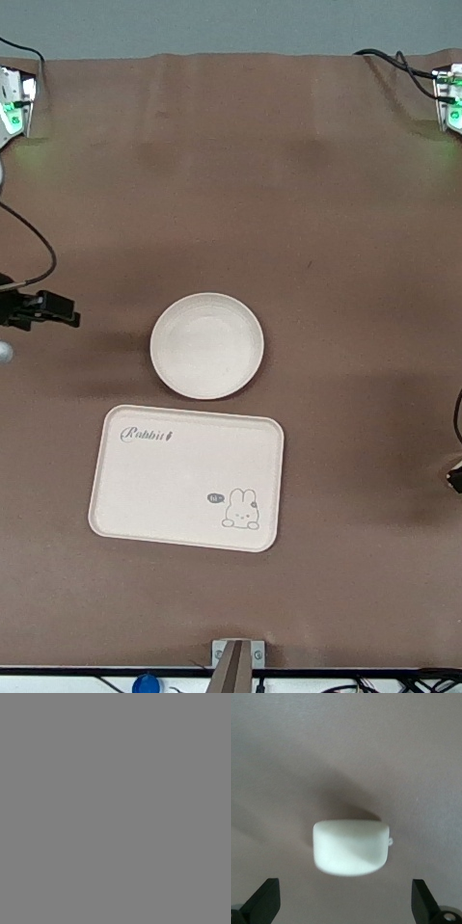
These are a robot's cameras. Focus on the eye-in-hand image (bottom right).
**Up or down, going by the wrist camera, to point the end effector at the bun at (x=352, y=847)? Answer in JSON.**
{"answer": "up"}

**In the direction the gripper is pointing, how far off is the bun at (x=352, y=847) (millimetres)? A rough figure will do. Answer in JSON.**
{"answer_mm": 13}

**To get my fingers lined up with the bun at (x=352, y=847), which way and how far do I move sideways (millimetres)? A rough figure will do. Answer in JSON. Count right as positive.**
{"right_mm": 5}

